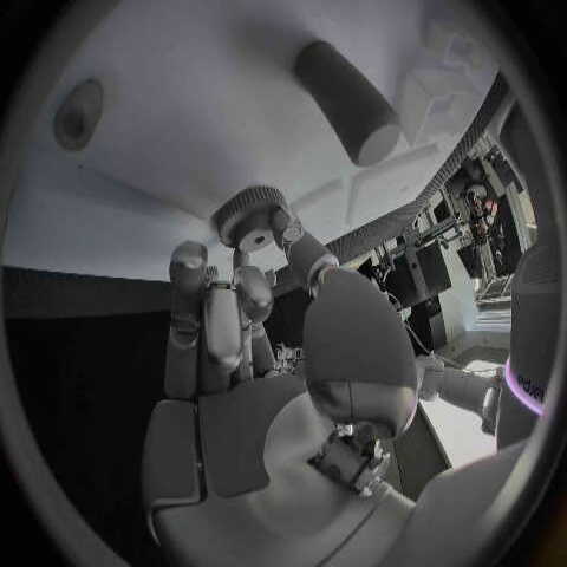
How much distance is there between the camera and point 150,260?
0.376ft

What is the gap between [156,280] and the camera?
14.6cm

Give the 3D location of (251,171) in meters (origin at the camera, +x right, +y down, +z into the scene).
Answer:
(-0.015, -0.049, 0.079)

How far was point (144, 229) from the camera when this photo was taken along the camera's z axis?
0.278 ft

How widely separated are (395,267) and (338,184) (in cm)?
124.9

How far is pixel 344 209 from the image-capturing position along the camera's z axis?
0.171 metres

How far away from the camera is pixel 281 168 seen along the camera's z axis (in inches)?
3.44

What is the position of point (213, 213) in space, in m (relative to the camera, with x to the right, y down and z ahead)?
(-0.045, -0.039, 0.102)

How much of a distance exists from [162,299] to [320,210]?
9.31 inches

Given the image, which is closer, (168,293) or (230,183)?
(230,183)

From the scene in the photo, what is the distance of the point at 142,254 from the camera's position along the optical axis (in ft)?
0.337

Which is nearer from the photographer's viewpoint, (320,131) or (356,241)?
(320,131)

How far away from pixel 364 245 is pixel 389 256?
0.741 m

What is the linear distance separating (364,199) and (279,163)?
0.131 metres

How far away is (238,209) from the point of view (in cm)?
10.0

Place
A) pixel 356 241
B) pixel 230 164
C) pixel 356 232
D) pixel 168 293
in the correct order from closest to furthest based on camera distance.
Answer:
pixel 230 164, pixel 168 293, pixel 356 232, pixel 356 241

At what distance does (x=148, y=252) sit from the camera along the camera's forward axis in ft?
0.343

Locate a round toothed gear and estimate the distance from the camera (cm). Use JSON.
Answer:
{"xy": [249, 214], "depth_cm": 10.5}
